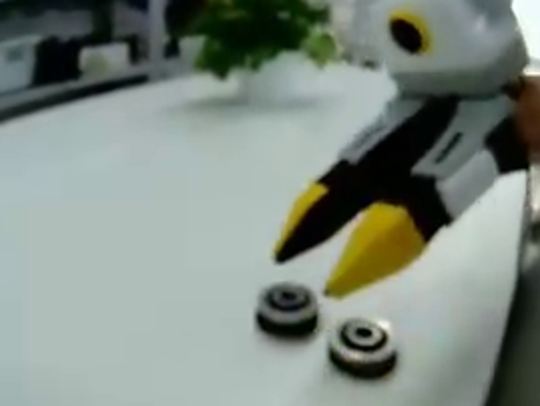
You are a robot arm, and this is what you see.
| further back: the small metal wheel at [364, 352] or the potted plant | The potted plant. |
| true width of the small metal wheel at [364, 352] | 3.9 centimeters. |
